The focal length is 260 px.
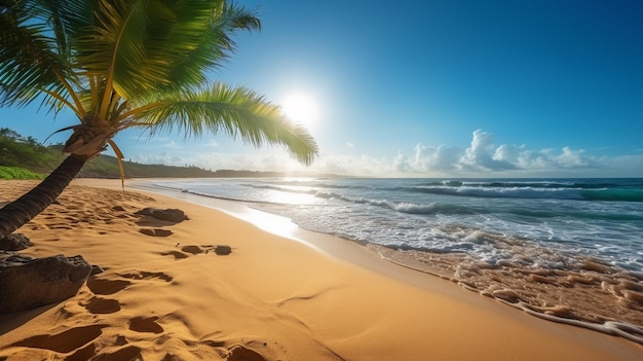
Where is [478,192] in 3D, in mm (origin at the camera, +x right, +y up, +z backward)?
(13454, -1059, -22250)

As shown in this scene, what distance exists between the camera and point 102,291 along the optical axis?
2.40 m

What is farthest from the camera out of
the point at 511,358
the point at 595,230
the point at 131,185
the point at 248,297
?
the point at 131,185

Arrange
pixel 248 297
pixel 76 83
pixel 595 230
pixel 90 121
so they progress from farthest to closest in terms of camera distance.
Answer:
pixel 595 230
pixel 76 83
pixel 90 121
pixel 248 297

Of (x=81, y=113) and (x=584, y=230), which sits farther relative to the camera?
(x=584, y=230)

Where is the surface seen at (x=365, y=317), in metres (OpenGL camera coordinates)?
(0.40, -1.25, -2.36)

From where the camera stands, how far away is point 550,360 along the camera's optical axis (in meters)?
2.00

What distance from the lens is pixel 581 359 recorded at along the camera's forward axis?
6.81 ft

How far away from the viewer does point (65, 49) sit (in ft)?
11.2

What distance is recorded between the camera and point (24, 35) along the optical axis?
2.90 metres

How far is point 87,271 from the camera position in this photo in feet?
7.94

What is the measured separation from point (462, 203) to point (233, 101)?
14.0m

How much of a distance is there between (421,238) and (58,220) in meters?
7.29

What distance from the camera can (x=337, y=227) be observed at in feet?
22.9

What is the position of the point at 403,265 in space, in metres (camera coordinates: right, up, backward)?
(1.31, -1.37, -4.17)

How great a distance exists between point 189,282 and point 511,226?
348 inches

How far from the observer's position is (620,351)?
227 cm

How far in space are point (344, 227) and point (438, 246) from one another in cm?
241

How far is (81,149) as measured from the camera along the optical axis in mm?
2918

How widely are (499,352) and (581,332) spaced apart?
4.01 ft

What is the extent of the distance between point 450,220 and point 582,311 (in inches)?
230

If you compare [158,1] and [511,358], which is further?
[158,1]

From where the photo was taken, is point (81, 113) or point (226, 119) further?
point (226, 119)
